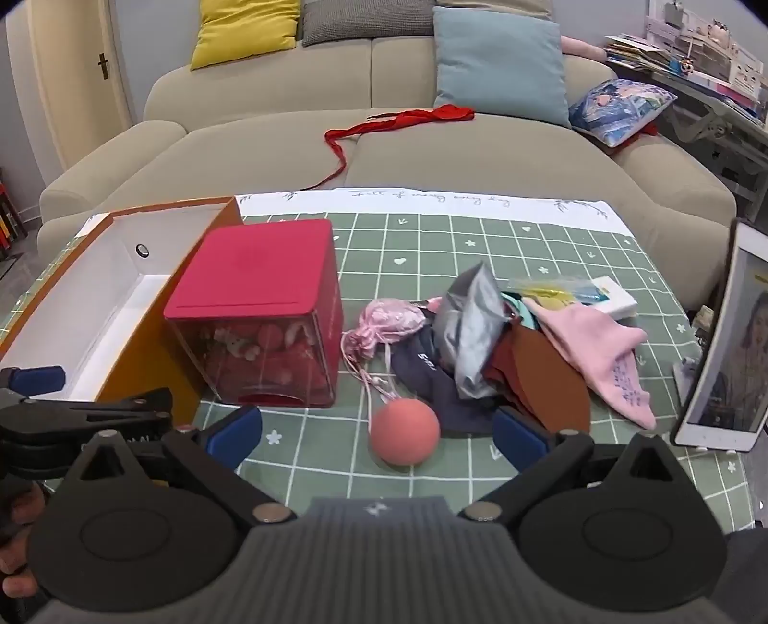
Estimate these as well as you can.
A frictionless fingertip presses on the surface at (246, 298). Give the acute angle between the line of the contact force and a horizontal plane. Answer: ~89°
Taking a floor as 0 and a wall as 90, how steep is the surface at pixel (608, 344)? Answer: ~20°
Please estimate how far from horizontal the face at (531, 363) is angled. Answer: ~25°
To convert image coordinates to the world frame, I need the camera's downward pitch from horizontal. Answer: ~45°
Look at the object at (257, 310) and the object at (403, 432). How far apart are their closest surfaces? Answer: ~46mm
